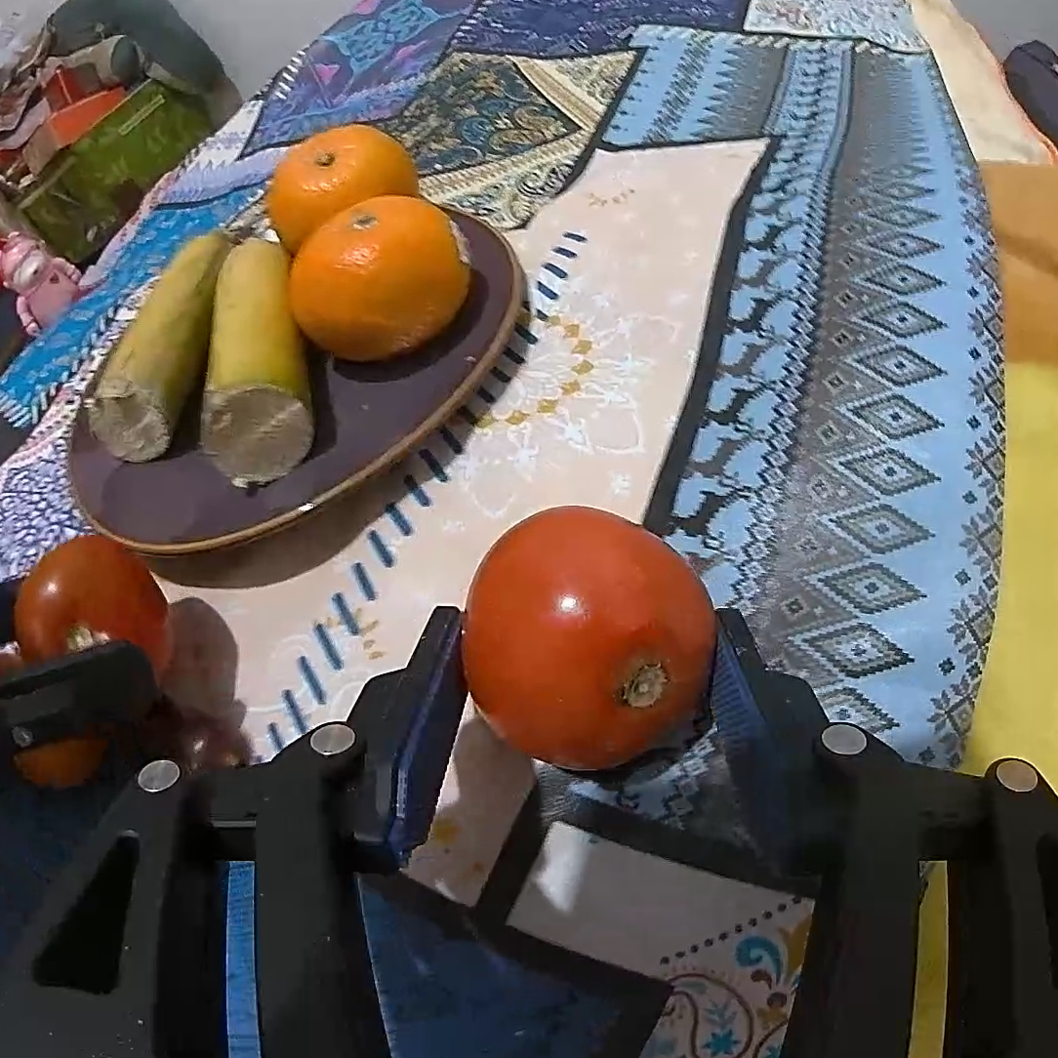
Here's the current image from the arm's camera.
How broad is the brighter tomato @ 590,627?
about 4.5 cm
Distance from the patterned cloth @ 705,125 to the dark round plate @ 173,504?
about 28.2 cm
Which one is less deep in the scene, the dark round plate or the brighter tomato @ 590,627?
the brighter tomato
